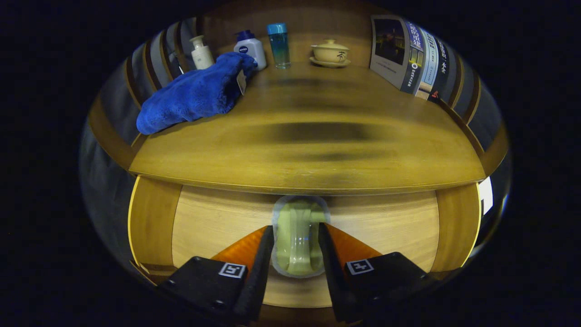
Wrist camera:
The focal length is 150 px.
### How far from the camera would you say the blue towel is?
The blue towel appears at a camera distance of 0.116 m.

